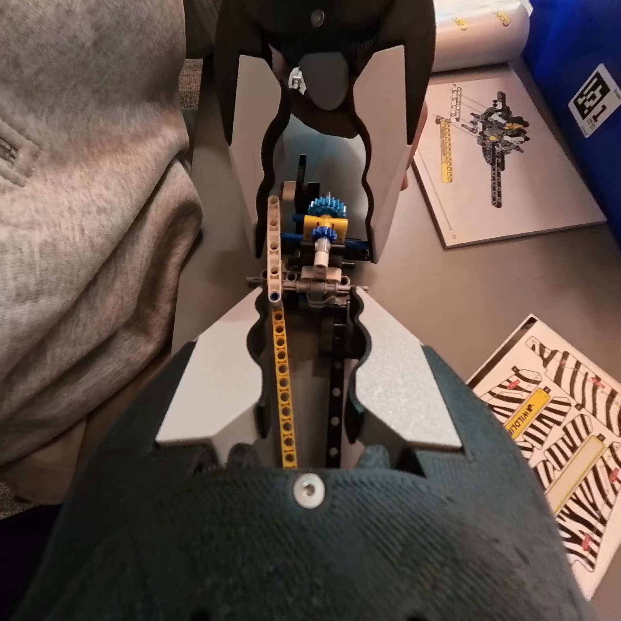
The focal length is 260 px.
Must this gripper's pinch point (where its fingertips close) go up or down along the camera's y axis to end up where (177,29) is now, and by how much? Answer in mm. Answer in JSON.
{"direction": "up", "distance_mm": 177}

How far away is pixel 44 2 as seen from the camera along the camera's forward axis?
114mm

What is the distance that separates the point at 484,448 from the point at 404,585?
3.5 centimetres

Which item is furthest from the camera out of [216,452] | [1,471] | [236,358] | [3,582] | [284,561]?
[1,471]

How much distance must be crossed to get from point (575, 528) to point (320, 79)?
28.7cm

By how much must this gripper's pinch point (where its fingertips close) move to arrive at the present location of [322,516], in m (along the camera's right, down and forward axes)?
(0.002, 0.051, -0.106)

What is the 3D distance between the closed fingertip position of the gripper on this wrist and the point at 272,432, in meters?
0.093

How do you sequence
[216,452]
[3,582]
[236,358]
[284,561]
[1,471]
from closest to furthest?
[284,561], [216,452], [236,358], [3,582], [1,471]

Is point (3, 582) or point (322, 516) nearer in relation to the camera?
point (322, 516)

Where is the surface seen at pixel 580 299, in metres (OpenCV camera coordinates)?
(0.189, -0.007, 0.182)

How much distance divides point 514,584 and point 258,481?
0.043 metres

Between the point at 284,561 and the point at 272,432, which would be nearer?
the point at 284,561

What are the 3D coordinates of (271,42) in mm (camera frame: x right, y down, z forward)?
(-20, -136, 132)

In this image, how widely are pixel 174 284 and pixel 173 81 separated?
15.7 centimetres

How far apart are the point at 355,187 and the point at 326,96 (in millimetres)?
72

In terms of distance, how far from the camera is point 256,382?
0.077m

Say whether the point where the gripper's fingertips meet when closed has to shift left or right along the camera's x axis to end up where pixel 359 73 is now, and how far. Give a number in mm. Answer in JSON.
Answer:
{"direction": "right", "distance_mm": 26}

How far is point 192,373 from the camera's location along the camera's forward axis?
80 mm

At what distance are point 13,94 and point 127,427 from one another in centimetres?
16.1

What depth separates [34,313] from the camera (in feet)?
0.342

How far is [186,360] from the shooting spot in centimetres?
8.4

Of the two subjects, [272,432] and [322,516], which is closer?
[322,516]

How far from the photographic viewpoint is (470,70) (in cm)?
25.6

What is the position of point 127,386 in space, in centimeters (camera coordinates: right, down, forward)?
(-14.0, 5.8, 20.0)

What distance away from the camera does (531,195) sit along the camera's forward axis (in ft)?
0.682

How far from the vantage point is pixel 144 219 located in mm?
169

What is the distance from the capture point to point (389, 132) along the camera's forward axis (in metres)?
0.133
